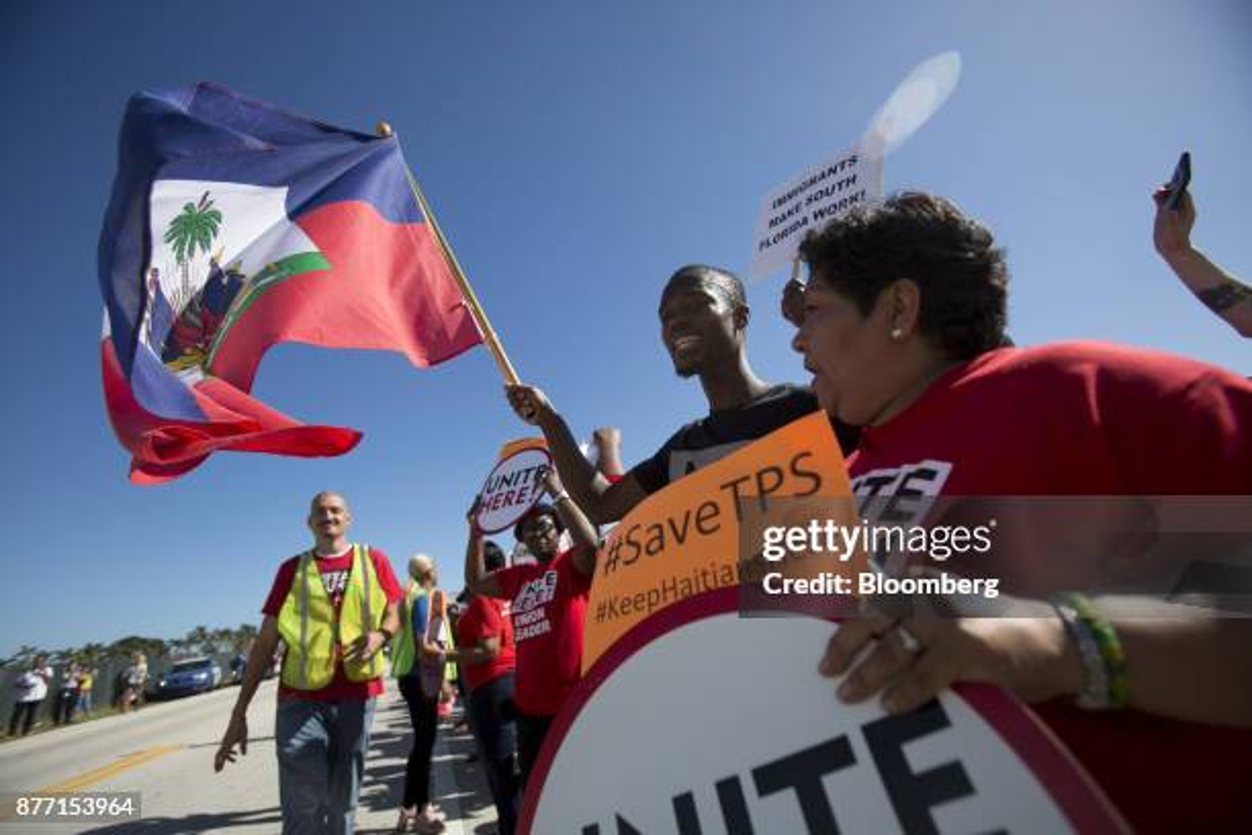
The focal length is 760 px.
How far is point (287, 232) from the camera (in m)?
1.948
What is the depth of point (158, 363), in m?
1.760
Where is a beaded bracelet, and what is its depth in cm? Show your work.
Location: (1095, 653)
Endpoints: (1072, 592), (1115, 707)
Span in the image = sqrt((1115 - 1072)^2 + (707 - 592)^2) = 123 px
Real span: about 7.6 cm
Distance = focal length * real span / span in the image = 760 * 7.6 / 123 = 47.0 cm
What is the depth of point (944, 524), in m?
0.573
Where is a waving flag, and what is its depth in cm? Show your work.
Location: (254, 273)
Endpoints: (119, 436), (369, 138)
Span in the image = sqrt((369 - 119)^2 + (436 - 138)^2) = 389 px
Real span: about 97.0 cm
Distance = focal length * real span / span in the image = 760 * 97.0 / 389 = 189.5 cm
